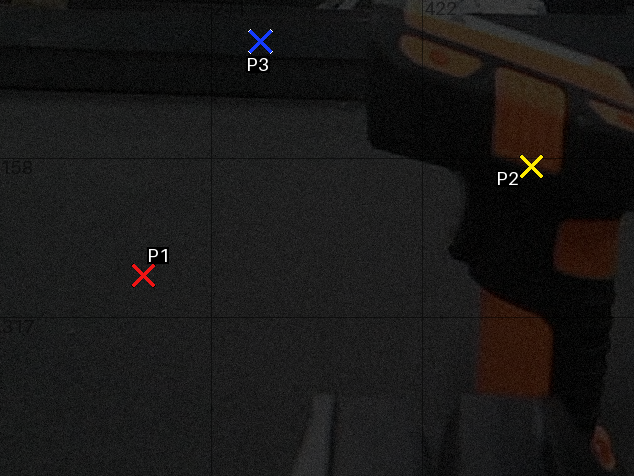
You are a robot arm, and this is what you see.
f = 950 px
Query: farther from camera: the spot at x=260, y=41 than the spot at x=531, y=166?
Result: yes
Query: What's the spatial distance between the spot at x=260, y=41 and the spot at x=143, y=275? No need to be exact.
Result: 40 cm
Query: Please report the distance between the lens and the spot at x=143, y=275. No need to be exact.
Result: 56 cm
